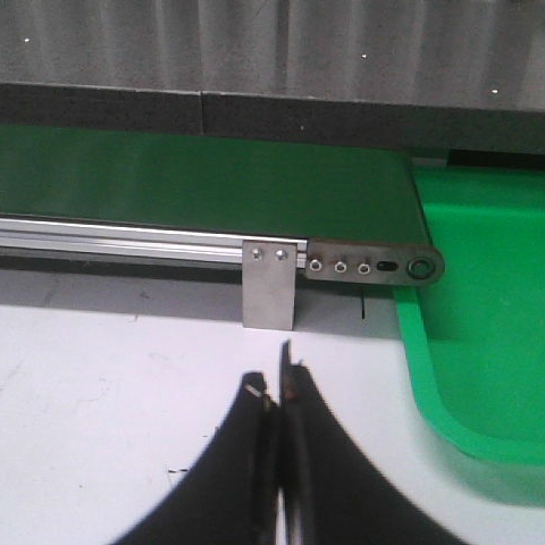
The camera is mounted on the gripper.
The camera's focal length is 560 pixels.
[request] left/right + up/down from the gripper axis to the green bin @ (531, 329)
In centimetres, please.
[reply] To line the gripper up with the green bin @ (531, 329) in its own frame, it should move 17.2 centimetres to the right and 10.5 centimetres down.
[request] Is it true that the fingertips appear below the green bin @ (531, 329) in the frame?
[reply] Yes.
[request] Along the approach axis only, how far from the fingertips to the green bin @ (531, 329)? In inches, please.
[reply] 9.4 inches along the approach axis.
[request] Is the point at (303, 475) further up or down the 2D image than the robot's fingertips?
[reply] In the 2D image, the point at (303, 475) appears further down.
